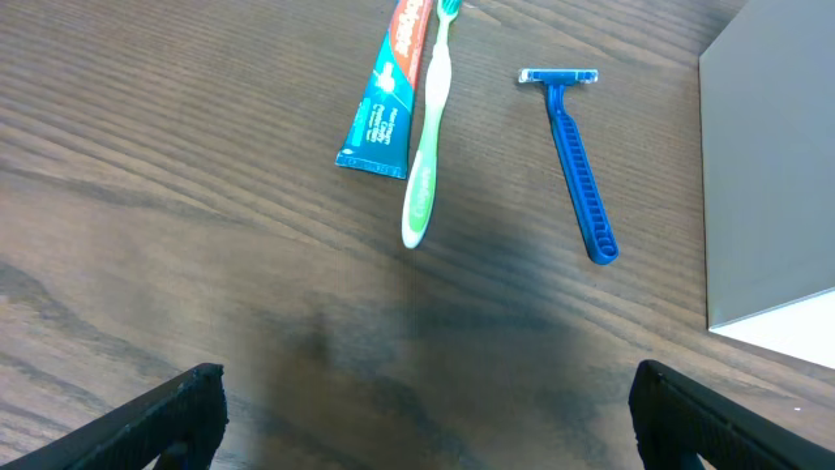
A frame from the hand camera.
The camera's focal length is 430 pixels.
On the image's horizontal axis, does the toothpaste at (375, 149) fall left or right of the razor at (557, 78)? Left.
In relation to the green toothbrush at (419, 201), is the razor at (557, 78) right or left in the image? Right.
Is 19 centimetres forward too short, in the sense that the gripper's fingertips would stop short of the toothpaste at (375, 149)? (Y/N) N.
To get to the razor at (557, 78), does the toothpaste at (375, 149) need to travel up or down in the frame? Up.
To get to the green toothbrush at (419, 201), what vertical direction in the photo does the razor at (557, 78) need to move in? Down.
